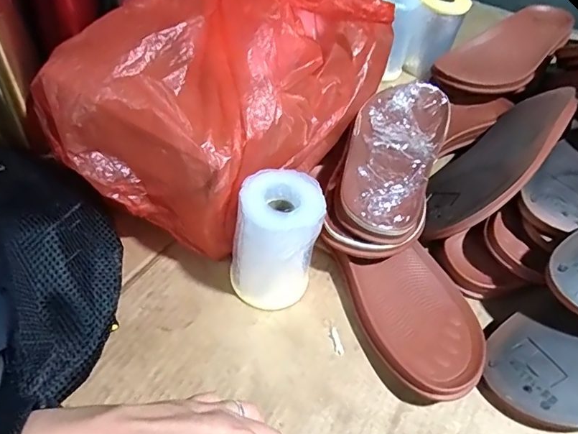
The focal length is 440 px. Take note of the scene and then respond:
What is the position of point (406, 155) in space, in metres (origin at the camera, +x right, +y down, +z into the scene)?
(0.117, -0.062, 0.447)

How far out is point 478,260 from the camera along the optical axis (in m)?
0.433

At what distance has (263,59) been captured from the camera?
33.7 centimetres

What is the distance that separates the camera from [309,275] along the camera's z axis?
40.4 cm

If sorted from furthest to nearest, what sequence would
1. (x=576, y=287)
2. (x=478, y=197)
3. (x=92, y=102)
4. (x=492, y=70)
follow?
(x=492, y=70) > (x=478, y=197) > (x=576, y=287) > (x=92, y=102)

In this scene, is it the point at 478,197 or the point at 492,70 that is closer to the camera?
the point at 478,197

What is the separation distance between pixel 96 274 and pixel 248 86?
0.187 m

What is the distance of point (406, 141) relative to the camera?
0.467 metres

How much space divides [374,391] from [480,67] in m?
0.453

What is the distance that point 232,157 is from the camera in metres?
0.320

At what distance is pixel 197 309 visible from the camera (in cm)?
37.0

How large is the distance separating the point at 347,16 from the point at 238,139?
15.7 cm

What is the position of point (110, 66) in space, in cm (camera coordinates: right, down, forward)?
(-13.4, -11.2, 32.0)

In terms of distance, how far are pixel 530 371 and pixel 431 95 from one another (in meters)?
0.317

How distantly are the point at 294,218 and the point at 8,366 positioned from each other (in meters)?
0.211

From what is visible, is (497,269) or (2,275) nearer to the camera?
(2,275)

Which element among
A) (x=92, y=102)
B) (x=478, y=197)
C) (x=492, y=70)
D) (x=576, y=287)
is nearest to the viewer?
(x=92, y=102)

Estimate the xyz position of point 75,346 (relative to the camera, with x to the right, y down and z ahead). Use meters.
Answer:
(-0.155, 0.093, 0.309)

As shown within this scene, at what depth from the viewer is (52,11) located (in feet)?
1.317

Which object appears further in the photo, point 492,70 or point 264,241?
point 492,70

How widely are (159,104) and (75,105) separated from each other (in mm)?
69

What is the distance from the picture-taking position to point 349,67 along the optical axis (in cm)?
43.7

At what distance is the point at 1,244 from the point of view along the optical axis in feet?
0.956
